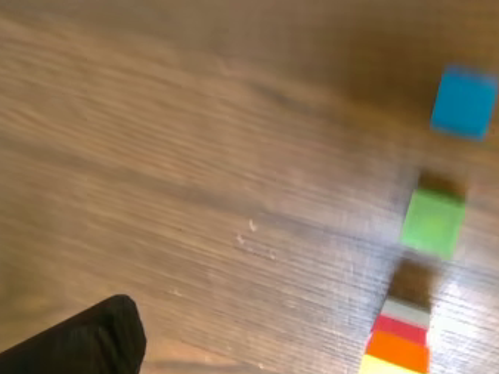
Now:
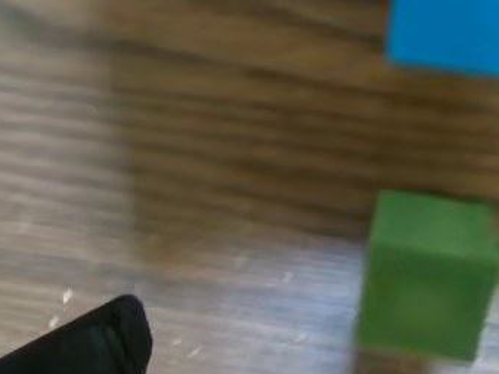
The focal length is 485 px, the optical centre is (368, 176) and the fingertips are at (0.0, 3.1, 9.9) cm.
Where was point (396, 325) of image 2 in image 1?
[420, 231]
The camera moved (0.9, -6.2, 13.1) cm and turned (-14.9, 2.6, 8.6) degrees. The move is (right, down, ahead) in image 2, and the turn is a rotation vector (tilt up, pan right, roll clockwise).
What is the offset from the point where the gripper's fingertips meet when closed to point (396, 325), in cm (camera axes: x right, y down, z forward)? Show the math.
Same point in image 1: (420, 231)
Lens distortion: small
With the camera's turn undone = (420, 231) rotated by (14.9, -2.6, -8.6) degrees = (396, 98)
Parallax in y = 98 - 325 = -227 px
Pixels from centre = 98 - 176 = -78 px
Depth = (focal length * move down - pixels from centre * move ahead) / parallax = (485 * (-6.2) - (-78) * 13.1) / (-227) = (-3007 - (-1021.8)) / (-227) = -1985.2 / (-227) = 8.7 cm
Right of the camera = (x - centre x) * depth / focal length = (396 - 368) * 8.7 / 485 = 0.5 cm
Down from the camera = (y - centre y) * depth / focal length = (325 - 176) * 8.7 / 485 = 2.7 cm
Offset = (right, down, depth) - fingertips = (0.5, 2.7, 8.7) - (0.0, 3.1, 9.9) = (0.5, -0.4, -1.2) cm
Is that point where the fingertips would close? yes
